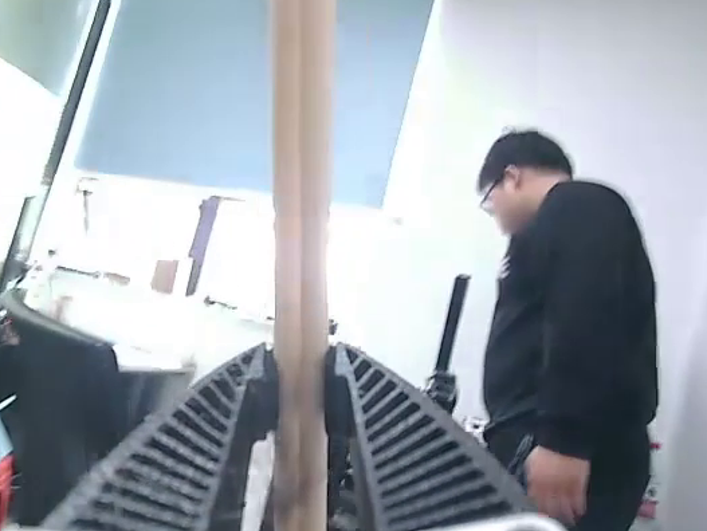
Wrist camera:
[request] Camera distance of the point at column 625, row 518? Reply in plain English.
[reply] The camera is separated from the point at column 625, row 518 by 0.88 metres.
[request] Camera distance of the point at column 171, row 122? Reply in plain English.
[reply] The camera is separated from the point at column 171, row 122 by 2.54 metres.
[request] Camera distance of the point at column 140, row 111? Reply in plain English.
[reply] The camera is separated from the point at column 140, row 111 by 2.61 metres.
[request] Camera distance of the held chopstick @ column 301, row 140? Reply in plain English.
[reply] The camera is separated from the held chopstick @ column 301, row 140 by 0.12 metres.
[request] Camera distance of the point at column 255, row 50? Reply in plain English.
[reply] The camera is separated from the point at column 255, row 50 by 2.47 metres.
